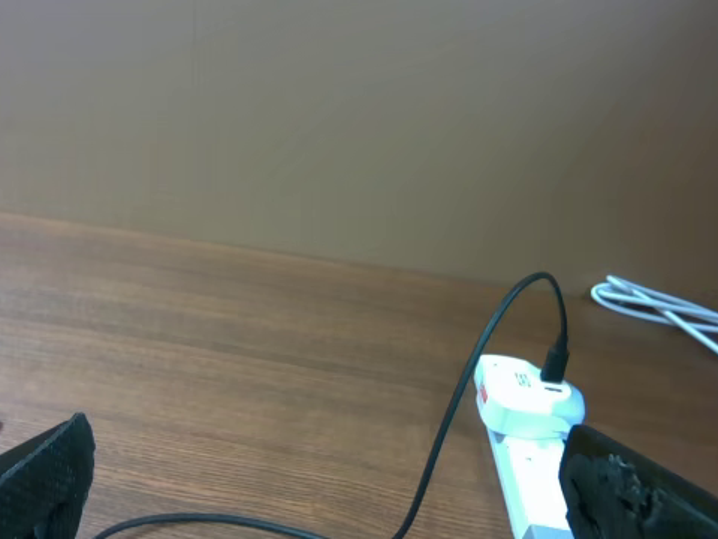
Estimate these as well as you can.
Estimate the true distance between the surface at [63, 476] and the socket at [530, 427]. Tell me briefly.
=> 31.8 cm
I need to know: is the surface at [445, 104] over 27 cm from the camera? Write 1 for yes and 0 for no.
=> 1
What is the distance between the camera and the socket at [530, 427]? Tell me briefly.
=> 34.0 cm, roughly.
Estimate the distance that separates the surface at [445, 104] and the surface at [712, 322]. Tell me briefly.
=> Straight line: 41.4 cm.
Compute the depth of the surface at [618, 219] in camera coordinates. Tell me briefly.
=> That's 60.1 cm.
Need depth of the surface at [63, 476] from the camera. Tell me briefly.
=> The depth is 8.1 cm.
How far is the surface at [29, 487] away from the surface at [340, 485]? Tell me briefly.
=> It comes to 26.7 cm.
